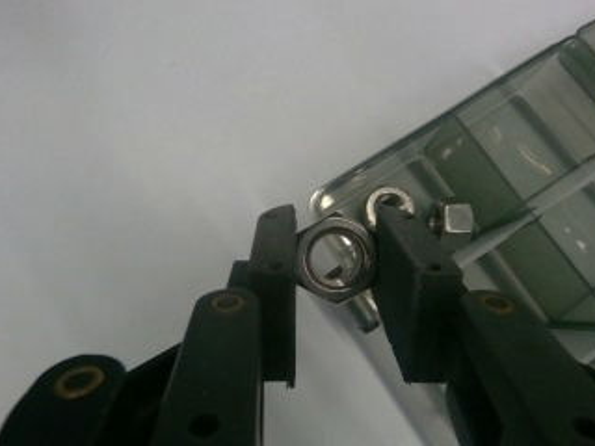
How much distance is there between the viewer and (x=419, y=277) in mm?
76

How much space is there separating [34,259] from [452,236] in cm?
18.1

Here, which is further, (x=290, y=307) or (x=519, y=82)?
(x=519, y=82)

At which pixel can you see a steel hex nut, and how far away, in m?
(333, 261), 0.179 m

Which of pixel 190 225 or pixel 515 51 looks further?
pixel 515 51

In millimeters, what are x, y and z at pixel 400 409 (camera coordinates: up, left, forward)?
(-78, -43, 167)

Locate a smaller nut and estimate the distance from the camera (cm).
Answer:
(458,222), 16.2 cm

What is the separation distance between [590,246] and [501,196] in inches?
2.58

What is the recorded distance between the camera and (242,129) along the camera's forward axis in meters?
0.194

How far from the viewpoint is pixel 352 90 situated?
20.0 centimetres

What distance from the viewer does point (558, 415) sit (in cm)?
4.8

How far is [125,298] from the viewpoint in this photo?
0.573 ft

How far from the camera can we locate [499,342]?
0.062m

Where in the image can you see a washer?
(389, 197)

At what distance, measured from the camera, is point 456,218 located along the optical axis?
0.163 m

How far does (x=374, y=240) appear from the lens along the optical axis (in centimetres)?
10.2

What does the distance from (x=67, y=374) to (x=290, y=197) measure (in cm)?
13.5

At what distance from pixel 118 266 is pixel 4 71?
116 millimetres

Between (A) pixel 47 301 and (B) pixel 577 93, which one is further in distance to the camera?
(B) pixel 577 93

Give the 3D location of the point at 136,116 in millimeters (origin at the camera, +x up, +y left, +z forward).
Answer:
(52, 77, 194)
